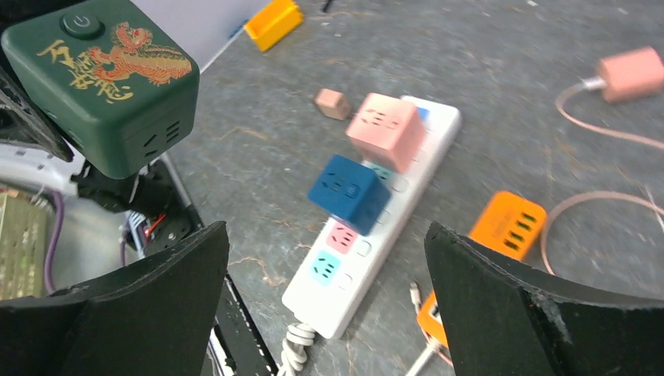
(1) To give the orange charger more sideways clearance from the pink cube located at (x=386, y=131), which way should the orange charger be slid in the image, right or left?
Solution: right
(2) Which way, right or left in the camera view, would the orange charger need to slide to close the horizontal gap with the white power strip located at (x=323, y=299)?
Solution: left
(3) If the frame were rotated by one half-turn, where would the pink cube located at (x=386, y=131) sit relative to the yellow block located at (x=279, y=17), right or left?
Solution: left
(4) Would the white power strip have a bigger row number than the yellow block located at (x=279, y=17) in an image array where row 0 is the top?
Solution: yes
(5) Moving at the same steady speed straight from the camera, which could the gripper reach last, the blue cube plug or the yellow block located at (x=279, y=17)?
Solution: the yellow block
